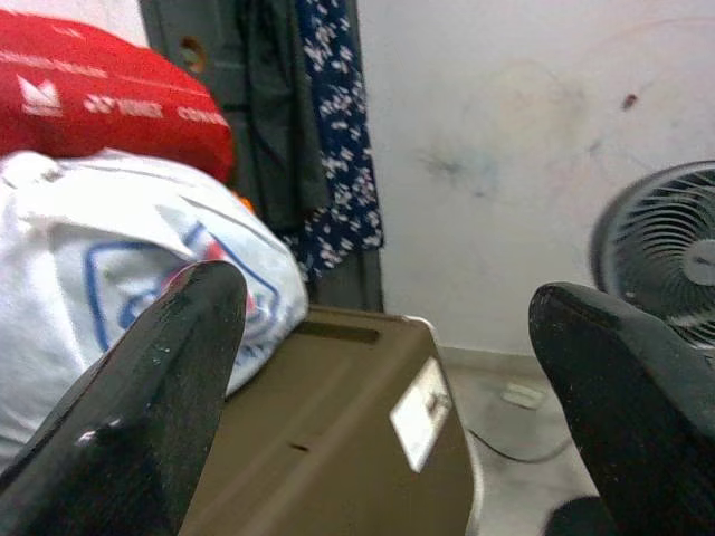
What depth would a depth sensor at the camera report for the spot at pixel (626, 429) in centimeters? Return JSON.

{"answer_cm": 7}

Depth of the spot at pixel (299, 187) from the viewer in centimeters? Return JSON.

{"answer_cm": 92}

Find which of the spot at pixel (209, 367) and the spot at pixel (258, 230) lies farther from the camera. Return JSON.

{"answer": "spot at pixel (258, 230)"}

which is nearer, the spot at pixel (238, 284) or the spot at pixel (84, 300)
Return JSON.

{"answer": "spot at pixel (238, 284)"}

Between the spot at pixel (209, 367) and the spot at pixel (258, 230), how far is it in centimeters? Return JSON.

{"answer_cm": 38}

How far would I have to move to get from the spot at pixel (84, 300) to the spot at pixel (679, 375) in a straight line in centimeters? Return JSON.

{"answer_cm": 32}

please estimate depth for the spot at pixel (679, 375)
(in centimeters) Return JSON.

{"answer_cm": 6}

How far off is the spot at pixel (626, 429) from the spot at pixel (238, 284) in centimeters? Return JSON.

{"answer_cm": 8}

